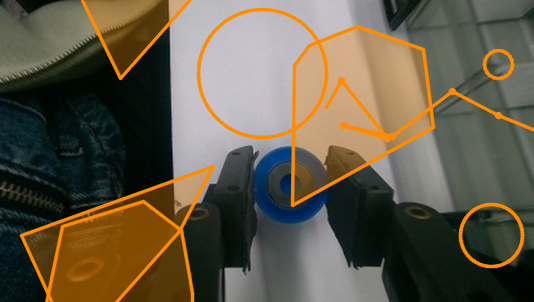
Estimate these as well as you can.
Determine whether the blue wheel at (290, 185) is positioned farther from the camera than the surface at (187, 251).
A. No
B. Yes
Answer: B. Yes
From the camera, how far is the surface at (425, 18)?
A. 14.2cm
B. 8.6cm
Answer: A. 14.2cm
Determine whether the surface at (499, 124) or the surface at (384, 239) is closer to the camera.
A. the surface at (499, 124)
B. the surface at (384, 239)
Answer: B. the surface at (384, 239)
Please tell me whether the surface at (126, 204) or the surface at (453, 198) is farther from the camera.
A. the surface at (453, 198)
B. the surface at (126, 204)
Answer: B. the surface at (126, 204)
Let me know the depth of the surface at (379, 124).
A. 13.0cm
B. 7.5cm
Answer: A. 13.0cm
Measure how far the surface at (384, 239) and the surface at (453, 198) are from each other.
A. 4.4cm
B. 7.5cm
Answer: B. 7.5cm
